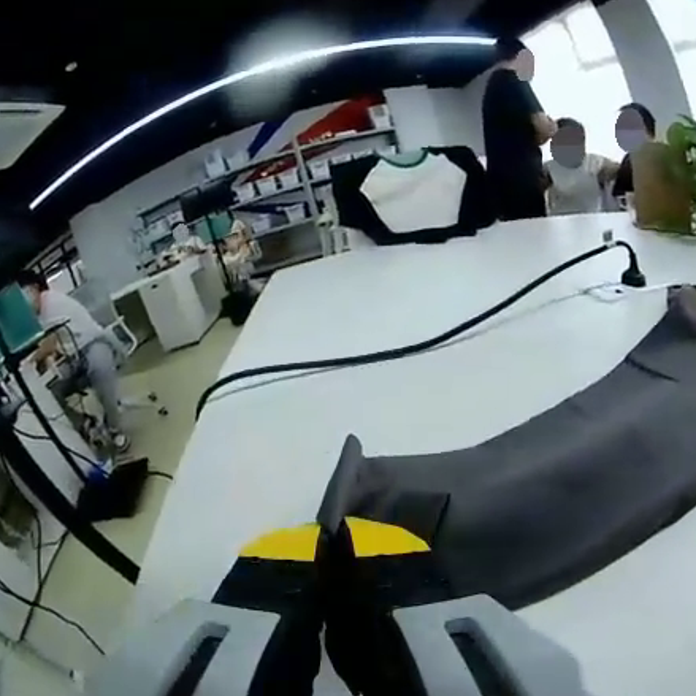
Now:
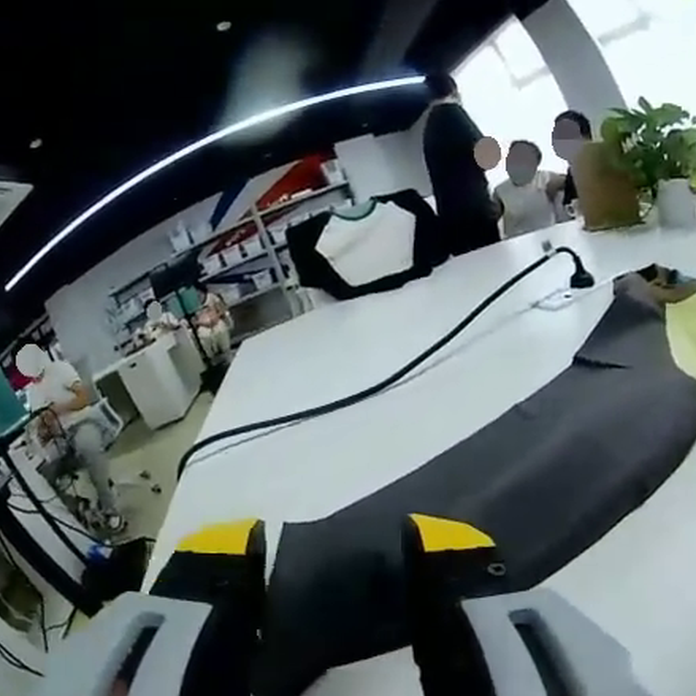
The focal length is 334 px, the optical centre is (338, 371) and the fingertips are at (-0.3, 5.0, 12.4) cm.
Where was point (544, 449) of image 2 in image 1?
[591, 447]
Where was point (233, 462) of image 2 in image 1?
[258, 404]
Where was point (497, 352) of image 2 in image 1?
[548, 333]
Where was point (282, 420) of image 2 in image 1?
[313, 365]
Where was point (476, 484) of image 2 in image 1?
[520, 471]
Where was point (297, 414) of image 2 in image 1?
[329, 361]
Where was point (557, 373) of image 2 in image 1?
[609, 370]
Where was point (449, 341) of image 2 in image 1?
[500, 311]
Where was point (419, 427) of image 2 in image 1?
[464, 397]
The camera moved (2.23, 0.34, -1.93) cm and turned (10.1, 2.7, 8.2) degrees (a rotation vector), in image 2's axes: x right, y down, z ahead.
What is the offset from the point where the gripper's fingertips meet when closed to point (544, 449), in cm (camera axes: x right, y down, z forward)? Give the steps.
Same point in image 1: (591, 447)
Lens distortion: too large to triangulate
Depth by eye ≈ 15.5 cm
Right of the camera ≈ 11.4 cm
Down from the camera ≈ 4.3 cm
From the fingertips = (right, down, depth) − fingertips = (11.4, 4.3, 15.5) − (-0.3, 5.0, 12.4) = (11.7, -0.7, 3.1) cm
Would closing now pinch that exact spot? no
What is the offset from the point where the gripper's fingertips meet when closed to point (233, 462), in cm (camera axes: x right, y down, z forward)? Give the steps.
Same point in image 1: (258, 404)
Lens distortion: too large to triangulate
Depth by eye ≈ 28.6 cm
Right of the camera ≈ -9.5 cm
Down from the camera ≈ 8.2 cm
From the fingertips = (right, down, depth) − fingertips = (-9.5, 8.2, 28.6) − (-0.3, 5.0, 12.4) = (-9.2, 3.2, 16.2) cm
Would closing now pinch that exact spot? no
